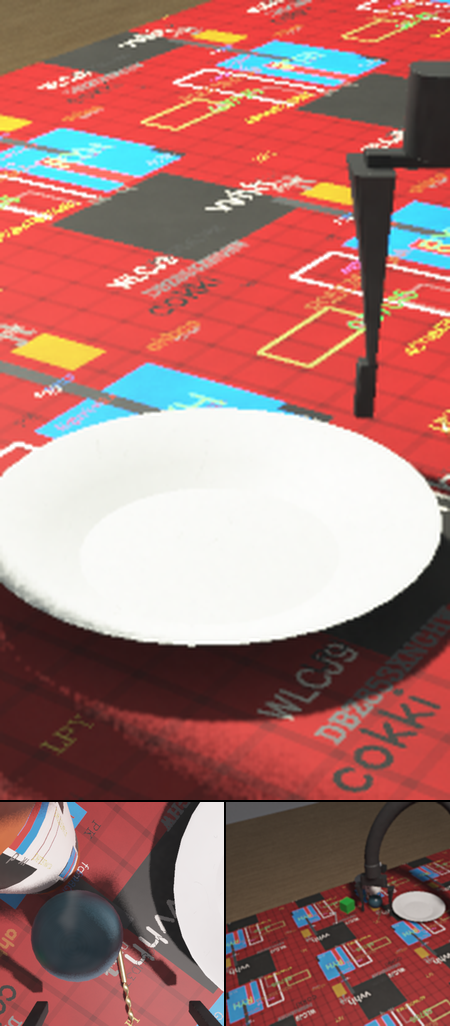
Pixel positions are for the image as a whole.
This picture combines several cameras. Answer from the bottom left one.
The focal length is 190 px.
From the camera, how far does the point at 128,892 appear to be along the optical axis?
14.7 centimetres

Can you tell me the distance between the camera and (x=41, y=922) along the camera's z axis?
9.7cm

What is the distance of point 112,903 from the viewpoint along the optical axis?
14.7 cm

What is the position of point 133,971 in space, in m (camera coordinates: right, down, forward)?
(0.018, 0.047, 0.154)

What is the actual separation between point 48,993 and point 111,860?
117mm

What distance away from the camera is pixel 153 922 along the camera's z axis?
5.97 inches

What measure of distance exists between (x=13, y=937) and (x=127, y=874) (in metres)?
0.102

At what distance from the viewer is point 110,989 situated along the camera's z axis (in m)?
0.154

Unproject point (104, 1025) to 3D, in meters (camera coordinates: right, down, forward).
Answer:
(-0.006, 0.093, 0.156)

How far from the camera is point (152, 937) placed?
0.153 m

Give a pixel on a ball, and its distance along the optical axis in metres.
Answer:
(76, 935), 0.090 metres

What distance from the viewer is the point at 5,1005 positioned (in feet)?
0.482

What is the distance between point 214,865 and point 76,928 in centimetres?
11.8

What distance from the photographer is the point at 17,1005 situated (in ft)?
0.485

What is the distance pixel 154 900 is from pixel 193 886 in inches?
1.16
